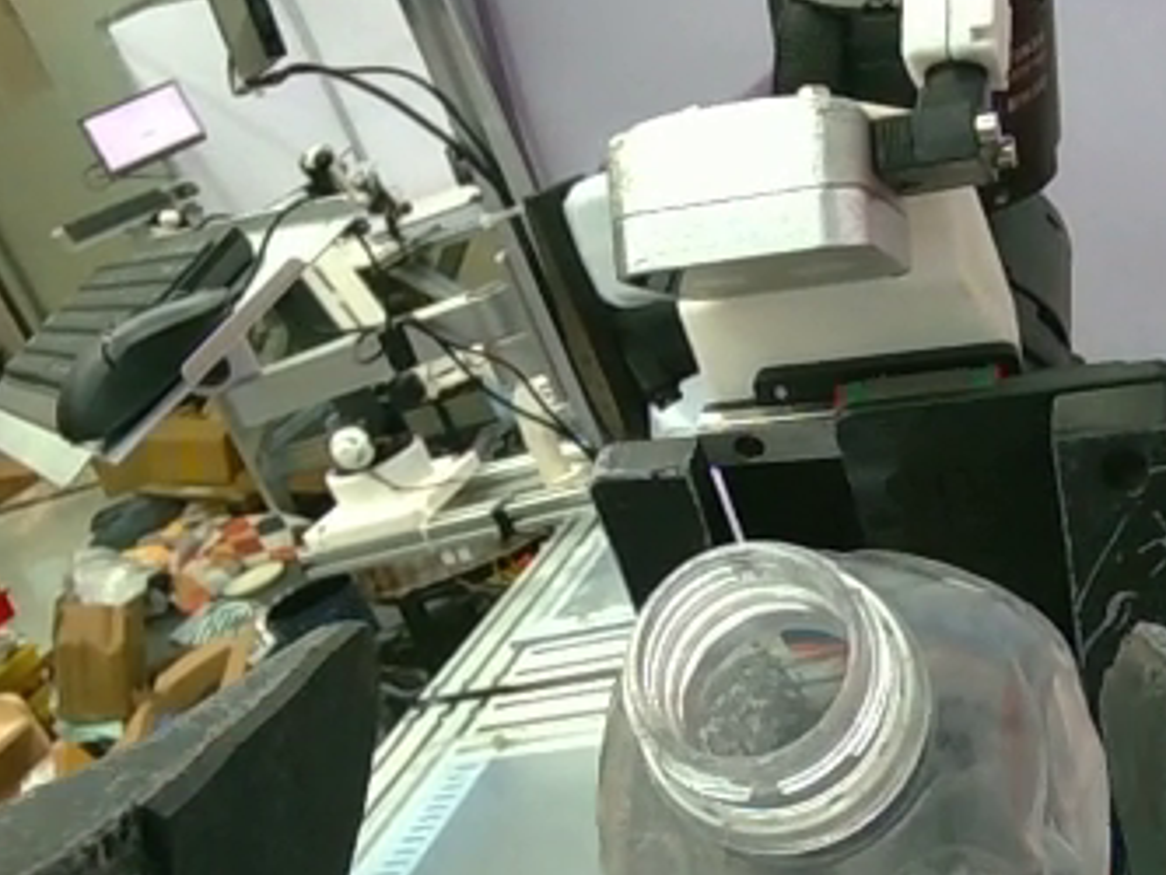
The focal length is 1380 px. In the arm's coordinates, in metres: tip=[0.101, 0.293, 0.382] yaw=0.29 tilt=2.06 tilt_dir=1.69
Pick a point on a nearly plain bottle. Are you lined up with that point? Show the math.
Nearly plain bottle: pixel (852, 761)
Where the gripper would land if it went straight down: (737, 656)
Gap right in the image ≈ 0.010 m
Gap up in the image ≈ -0.013 m
Image right, in the arm's axes = (cos(yaw), sin(yaw)) = (cos(0.29), sin(0.29)) = (0.958, 0.286)
Image up, in the arm's axes = (-sin(yaw), cos(yaw)) = (-0.286, 0.958)
Move = gap right · image right + gap up · image up = 0.010 · (0.958, 0.286) + (-0.013) · (-0.286, 0.958) = (0.013, -0.010) m
Goal = tip + move = (0.101, 0.293) + (0.013, -0.010) = (0.114, 0.283) m
Length of the move = √(0.013² + (-0.010)²) = 0.016 m
Lined up (within 0.02 m)? 0.016 < 0.02, so yes
